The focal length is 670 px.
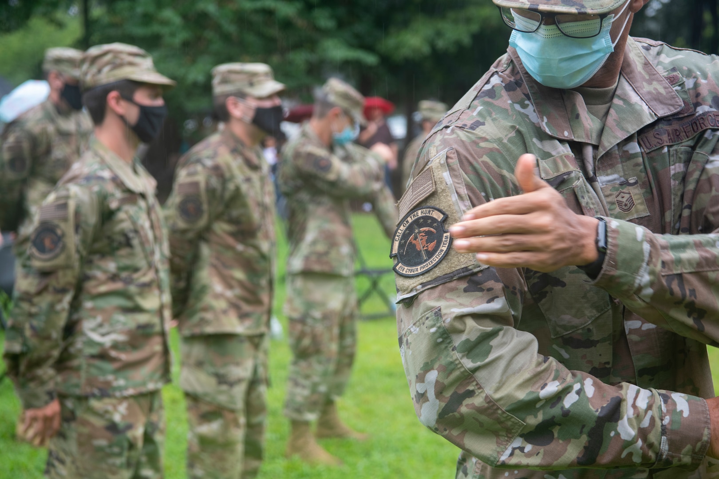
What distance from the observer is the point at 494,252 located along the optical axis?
127 centimetres

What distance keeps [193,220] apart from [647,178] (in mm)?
2965

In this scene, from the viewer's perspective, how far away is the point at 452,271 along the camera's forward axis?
1406 millimetres

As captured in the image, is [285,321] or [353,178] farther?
[285,321]

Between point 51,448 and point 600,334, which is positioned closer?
point 600,334

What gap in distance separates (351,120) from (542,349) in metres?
4.26

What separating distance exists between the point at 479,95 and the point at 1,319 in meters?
5.96

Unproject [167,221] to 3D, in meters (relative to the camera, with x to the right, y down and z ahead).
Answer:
(-1.19, -0.11, 4.14)

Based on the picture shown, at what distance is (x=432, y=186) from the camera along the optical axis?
1.48 meters

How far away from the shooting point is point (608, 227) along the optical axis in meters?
1.33

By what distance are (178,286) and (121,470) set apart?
1304 millimetres

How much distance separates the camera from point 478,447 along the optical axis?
1.39 metres

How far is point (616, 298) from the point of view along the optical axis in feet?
4.97

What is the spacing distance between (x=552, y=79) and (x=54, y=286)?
2.35 m

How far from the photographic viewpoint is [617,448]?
1.33 m

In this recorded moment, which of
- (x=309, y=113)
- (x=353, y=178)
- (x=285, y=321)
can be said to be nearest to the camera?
(x=353, y=178)

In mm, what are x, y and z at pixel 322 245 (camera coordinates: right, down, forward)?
(-289, 43, 5219)

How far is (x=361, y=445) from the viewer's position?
531 centimetres

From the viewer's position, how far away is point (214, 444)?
3.98 meters

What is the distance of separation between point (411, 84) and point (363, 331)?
552 inches

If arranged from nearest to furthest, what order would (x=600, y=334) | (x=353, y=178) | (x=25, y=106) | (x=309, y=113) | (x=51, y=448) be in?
(x=600, y=334) → (x=51, y=448) → (x=353, y=178) → (x=25, y=106) → (x=309, y=113)

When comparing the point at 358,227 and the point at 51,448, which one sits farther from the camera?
the point at 358,227

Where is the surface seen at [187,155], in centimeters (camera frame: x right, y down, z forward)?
(-110, -54, 430)
